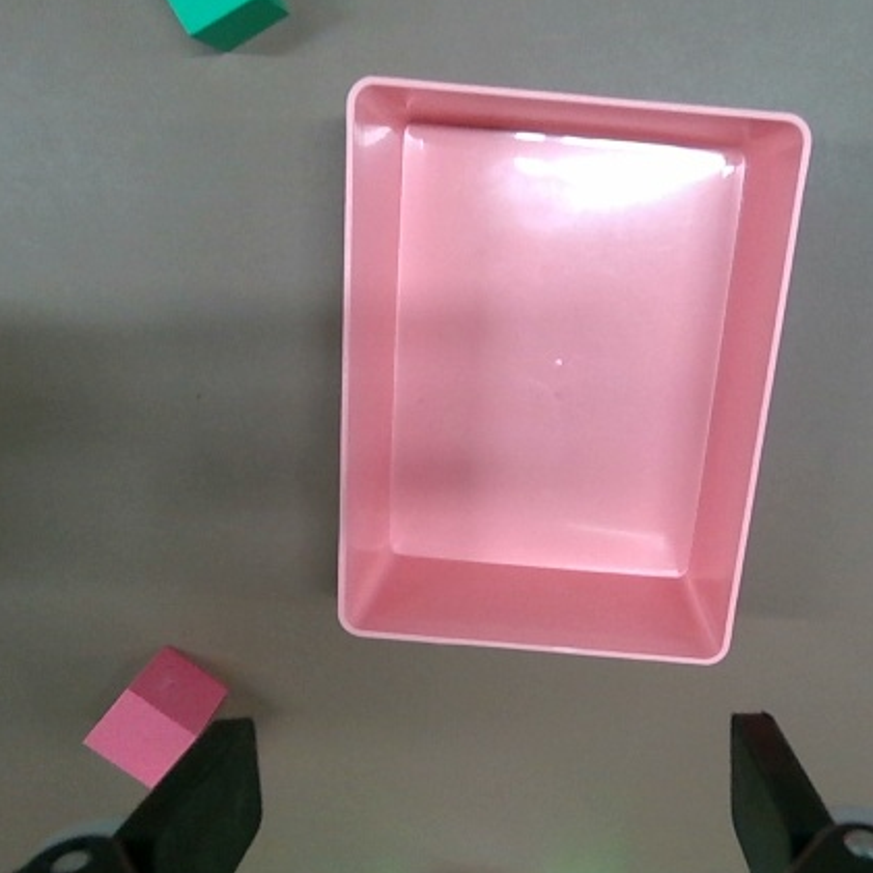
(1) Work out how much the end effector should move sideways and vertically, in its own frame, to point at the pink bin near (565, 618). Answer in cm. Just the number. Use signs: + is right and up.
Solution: (+2.5, -10.5)
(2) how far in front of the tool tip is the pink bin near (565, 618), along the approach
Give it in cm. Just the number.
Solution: 35.8
